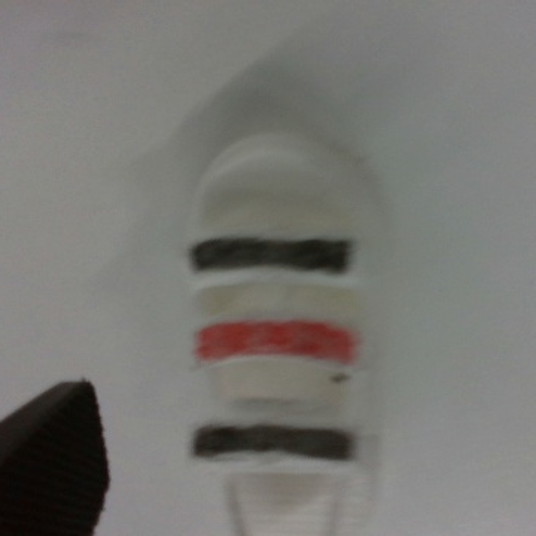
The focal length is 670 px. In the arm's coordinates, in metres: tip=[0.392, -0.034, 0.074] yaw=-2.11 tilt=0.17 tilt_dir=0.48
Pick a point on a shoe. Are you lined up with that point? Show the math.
Shoe: pixel (274, 343)
Going straight down, the gripper lands at: (402, 295)
Error right in the image ≈ -0.028 m
Error up in the image ≈ 0.001 m
Image right, in the arm's axes = (cos(yaw), sin(yaw)) = (cos(-2.11), sin(-2.11)) = (-0.513, -0.858)
Image up, in the arm's axes = (-sin(yaw), cos(yaw)) = (0.858, -0.513)
Move = error right · image right + error up · image up = -0.028 · (-0.513, -0.858) + 0.001 · (0.858, -0.513) = (0.015, 0.024) m
Target = tip + move = (0.392, -0.034) + (0.015, 0.024) = (0.407, -0.010) m
Length of the move = √(0.015² + 0.024²) = 0.028 m
Lined up (within 0.02 m)? 0.028 ≥ 0.02, so no
